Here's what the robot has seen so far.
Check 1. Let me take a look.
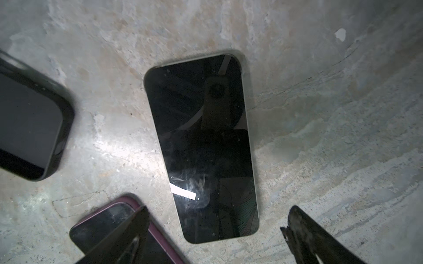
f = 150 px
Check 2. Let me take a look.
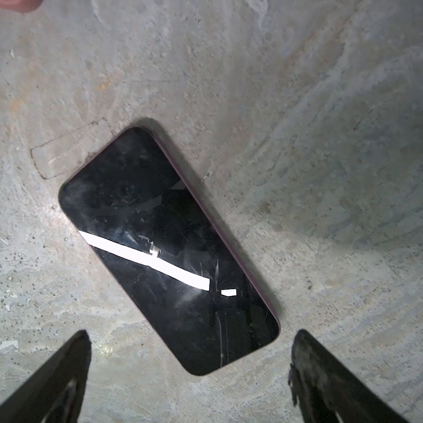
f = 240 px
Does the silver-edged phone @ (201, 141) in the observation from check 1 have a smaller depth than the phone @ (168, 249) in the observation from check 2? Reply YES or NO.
YES.
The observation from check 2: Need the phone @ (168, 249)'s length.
14.6 cm.
